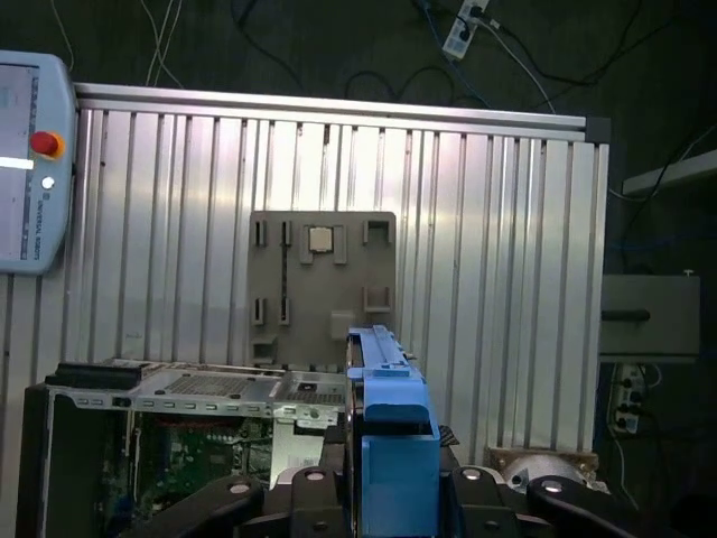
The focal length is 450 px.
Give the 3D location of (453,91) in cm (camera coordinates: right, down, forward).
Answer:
(32.6, -62.2, 149.1)

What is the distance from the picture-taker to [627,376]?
1472 mm

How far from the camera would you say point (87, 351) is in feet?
2.07

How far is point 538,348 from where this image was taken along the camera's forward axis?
0.65 metres

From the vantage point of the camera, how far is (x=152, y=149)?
0.64 metres

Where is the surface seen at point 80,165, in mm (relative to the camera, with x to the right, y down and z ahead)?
(-397, -159, 631)

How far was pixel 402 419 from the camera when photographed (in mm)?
120

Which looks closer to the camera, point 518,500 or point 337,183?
point 518,500

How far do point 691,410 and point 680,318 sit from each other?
2.044ft

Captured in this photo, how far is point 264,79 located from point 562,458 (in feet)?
4.60

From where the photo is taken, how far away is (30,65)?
1.936 ft

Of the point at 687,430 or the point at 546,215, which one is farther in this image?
the point at 687,430

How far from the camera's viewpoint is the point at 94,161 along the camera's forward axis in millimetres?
634

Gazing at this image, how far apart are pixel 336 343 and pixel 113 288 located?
1.083 feet

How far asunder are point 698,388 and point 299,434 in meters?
1.61

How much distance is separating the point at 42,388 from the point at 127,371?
8.1 cm

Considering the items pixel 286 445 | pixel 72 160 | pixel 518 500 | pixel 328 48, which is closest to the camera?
pixel 518 500

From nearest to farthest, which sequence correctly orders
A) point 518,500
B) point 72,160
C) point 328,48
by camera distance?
point 518,500, point 72,160, point 328,48

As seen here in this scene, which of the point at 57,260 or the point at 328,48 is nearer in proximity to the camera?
the point at 57,260

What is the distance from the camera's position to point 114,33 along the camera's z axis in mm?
1494

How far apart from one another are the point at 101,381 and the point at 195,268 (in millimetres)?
205

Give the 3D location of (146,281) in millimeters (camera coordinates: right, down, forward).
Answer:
(-302, 9, 634)

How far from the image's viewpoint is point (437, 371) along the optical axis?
0.64 meters
